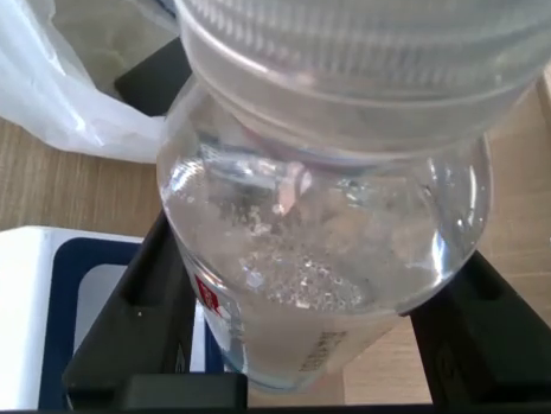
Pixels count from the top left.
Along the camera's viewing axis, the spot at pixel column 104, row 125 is 19.6cm out.
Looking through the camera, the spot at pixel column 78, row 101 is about 18.8cm away.
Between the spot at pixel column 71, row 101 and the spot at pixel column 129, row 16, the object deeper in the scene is the spot at pixel column 129, row 16.
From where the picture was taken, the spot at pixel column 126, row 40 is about 28.6cm away.
